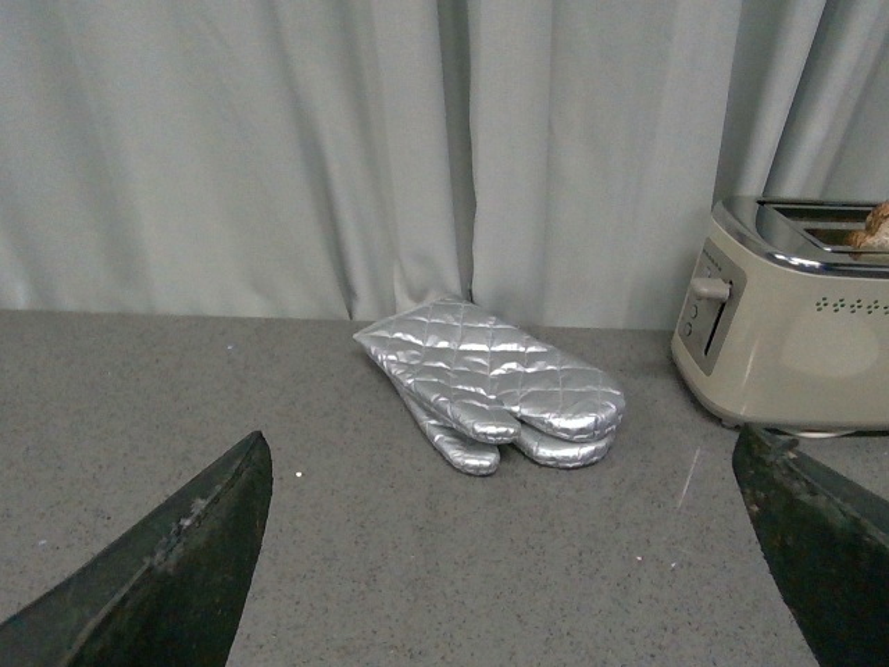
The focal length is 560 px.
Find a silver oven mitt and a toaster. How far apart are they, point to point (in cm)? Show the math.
Silver oven mitt: at (470, 368), depth ≈ 55.4 cm
Toaster: at (779, 343), depth ≈ 46.7 cm
Gap in the image plane ≈ 26.0 cm
Depth gap = 55.4 - 46.7 = 8.7 cm
Distance = √(gap in the image plane² + depth gap²) = √(26.0² + 8.7²) = 27.4 cm
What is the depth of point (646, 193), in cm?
59.2
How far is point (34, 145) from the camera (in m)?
0.58
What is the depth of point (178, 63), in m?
0.53
